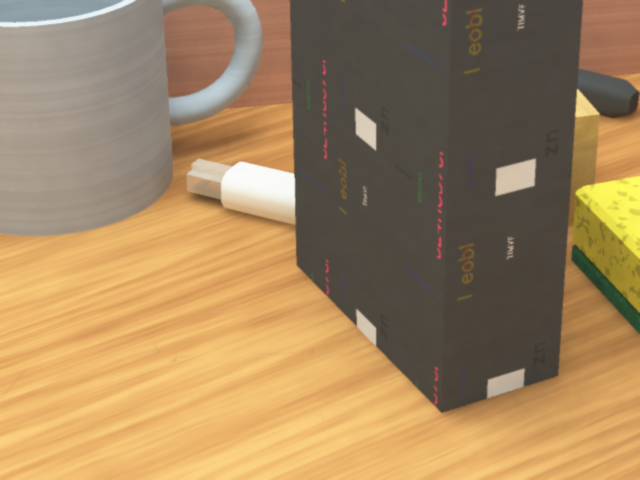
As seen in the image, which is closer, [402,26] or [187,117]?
[402,26]

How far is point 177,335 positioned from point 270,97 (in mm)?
164

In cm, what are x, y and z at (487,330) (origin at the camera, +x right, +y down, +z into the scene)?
(4.6, 2.5, 46.6)

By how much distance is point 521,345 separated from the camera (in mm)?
474

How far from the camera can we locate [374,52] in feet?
1.495

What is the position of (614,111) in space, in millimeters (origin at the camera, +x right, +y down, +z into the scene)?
(110, -48, 631)

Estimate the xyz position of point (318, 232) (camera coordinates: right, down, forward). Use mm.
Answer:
(0, -2, 520)

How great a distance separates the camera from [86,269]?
0.544m

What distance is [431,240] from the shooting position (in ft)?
1.482

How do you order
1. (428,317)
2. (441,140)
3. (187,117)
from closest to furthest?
1. (441,140)
2. (428,317)
3. (187,117)

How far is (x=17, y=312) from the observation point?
1.714 feet

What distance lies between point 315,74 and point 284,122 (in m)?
0.143

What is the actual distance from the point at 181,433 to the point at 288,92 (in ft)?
0.704

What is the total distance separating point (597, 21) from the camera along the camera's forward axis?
2.153ft

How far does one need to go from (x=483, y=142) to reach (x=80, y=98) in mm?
162

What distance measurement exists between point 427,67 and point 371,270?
0.082 metres

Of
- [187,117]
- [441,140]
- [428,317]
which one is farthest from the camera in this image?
[187,117]

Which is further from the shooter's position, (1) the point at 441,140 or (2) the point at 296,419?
(2) the point at 296,419

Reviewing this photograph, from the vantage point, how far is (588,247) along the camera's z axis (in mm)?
529

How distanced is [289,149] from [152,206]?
0.063 meters

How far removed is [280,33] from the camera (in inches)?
25.05

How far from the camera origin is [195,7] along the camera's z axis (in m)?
0.626
